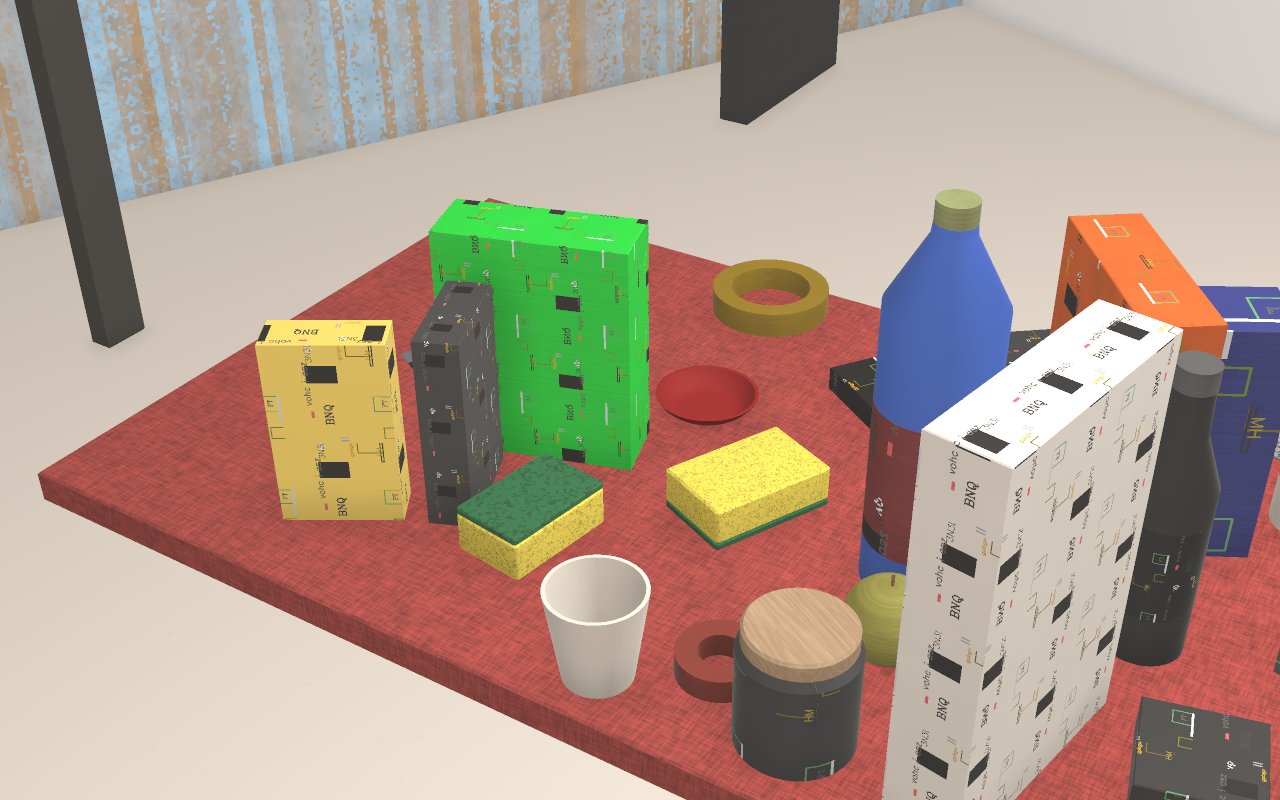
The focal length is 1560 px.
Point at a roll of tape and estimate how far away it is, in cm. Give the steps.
Pixel: (770, 315)
Opposite edges: (713, 298), (828, 298)
Apparent span = 828 - 713 = 115 px
True span ≈ 11.0 cm
Distance from the camera = focal length * true span / apparent span = 1560 * 11.0 / 115 = 149.2 cm
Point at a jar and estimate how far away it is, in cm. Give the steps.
Pixel: (797, 684)
Opposite edges: (795, 780), (801, 588)
Apparent span = sqrt((801 - 795)^2 + (780 - 588)^2) = 192 px
True span ≈ 12.1 cm
Distance from the camera = focal length * true span / apparent span = 1560 * 12.1 / 192 = 98.3 cm
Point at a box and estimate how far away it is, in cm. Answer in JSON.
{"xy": [1025, 556], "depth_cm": 84.8}
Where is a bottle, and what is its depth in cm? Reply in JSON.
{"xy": [1175, 518], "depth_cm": 102.5}
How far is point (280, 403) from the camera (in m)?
1.184
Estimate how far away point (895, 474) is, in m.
1.094
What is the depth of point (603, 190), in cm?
377.8
